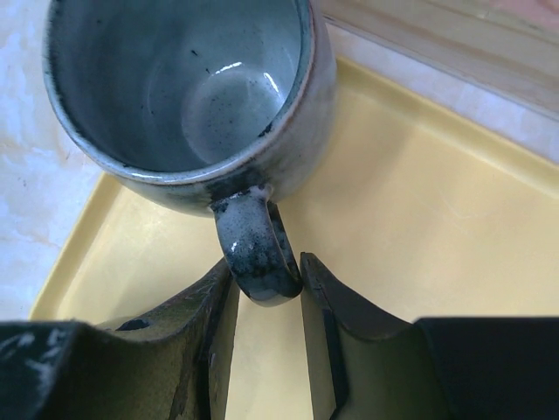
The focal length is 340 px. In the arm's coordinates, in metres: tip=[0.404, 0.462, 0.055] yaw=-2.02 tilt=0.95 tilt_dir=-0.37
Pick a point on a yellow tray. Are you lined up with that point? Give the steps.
Yellow tray: at (430, 213)
Spot straight below the gripper: (270, 259)
Error right in the image ≈ 0.077 m
Error up in the image ≈ 0.022 m
Image right, in the arm's axes = (cos(yaw), sin(yaw)) = (cos(-2.02), sin(-2.02)) = (-0.434, -0.901)
Image up, in the arm's axes = (-sin(yaw), cos(yaw)) = (0.901, -0.434)
Move = error right · image right + error up · image up = 0.077 · (-0.434, -0.901) + 0.022 · (0.901, -0.434) = (-0.014, -0.079) m
New position = tip + move = (0.404, 0.462) + (-0.014, -0.079) = (0.390, 0.383) m
Length of the move = √((-0.014)² + (-0.079)²) = 0.080 m
Lined up (within 0.02 m)? 0.080 ≥ 0.02, so no
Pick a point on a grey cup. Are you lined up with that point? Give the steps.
Grey cup: at (198, 100)
Spot straight below the gripper: (270, 259)
Error right in the image ≈ -0.031 m
Error up in the image ≈ 0.069 m
Image right, in the arm's axes = (cos(yaw), sin(yaw)) = (cos(-2.02), sin(-2.02)) = (-0.434, -0.901)
Image up, in the arm's axes = (-sin(yaw), cos(yaw)) = (0.901, -0.434)
Move = error right · image right + error up · image up = -0.031 · (-0.434, -0.901) + 0.069 · (0.901, -0.434) = (0.076, -0.002) m
New position = tip + move = (0.404, 0.462) + (0.076, -0.002) = (0.480, 0.460) m
Length of the move = √(0.076² + (-0.002)²) = 0.076 m
Lined up (within 0.02 m)? 0.076 ≥ 0.02, so no
